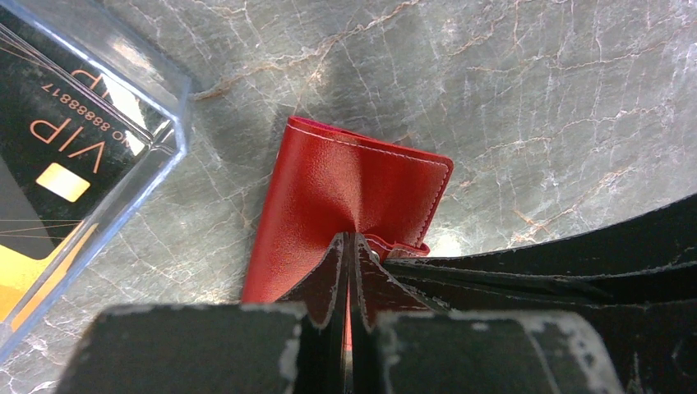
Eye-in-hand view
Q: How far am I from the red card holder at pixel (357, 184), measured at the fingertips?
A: 1.0 inches
